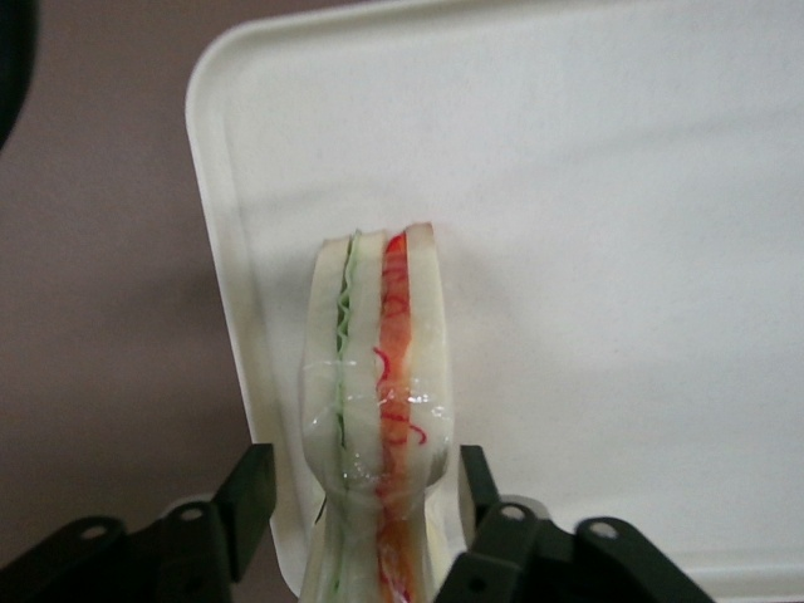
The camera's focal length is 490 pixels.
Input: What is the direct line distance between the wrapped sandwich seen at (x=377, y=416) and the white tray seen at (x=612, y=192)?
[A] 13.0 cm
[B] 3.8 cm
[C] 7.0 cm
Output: [A]
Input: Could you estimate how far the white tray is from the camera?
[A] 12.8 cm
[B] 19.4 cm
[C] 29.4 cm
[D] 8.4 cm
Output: [B]
